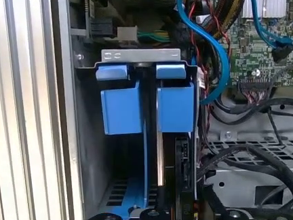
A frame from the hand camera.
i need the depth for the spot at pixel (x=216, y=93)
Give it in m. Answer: 0.194 m.
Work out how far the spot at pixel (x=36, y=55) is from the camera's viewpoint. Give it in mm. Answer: 310 mm.
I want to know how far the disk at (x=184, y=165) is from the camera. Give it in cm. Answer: 16.5 cm.
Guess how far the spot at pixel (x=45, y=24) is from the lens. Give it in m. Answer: 0.306 m.
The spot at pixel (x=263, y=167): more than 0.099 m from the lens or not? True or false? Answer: True.
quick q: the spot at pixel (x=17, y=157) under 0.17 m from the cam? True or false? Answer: False.
